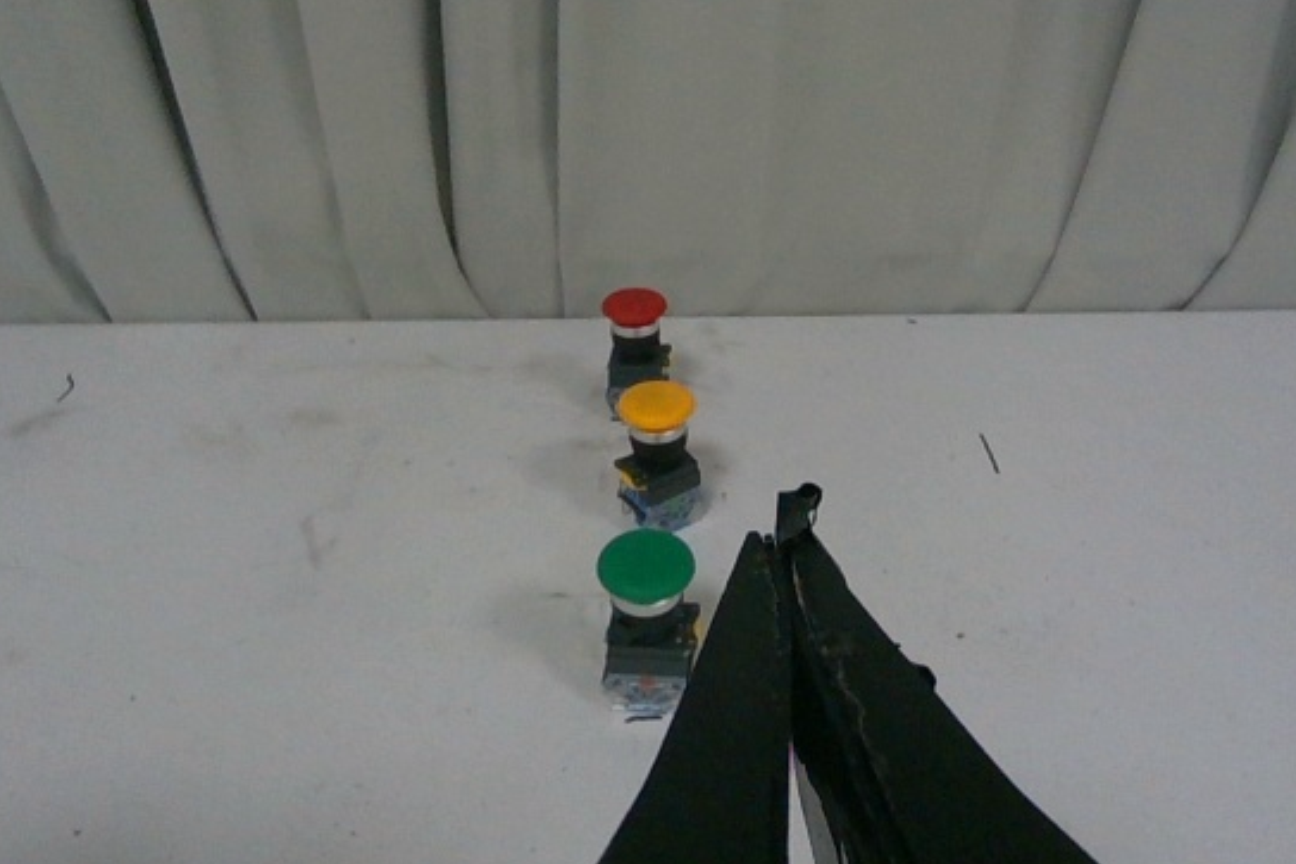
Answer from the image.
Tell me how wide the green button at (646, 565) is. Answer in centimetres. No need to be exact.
Around 4 centimetres across.
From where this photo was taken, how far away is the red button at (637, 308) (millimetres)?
I'd say 555 millimetres.
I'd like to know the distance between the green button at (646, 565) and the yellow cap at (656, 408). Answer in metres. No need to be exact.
About 0.11 metres, straight-line.
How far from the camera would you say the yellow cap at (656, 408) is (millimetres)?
I'd say 466 millimetres.
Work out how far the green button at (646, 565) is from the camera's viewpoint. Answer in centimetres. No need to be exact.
Around 37 centimetres.
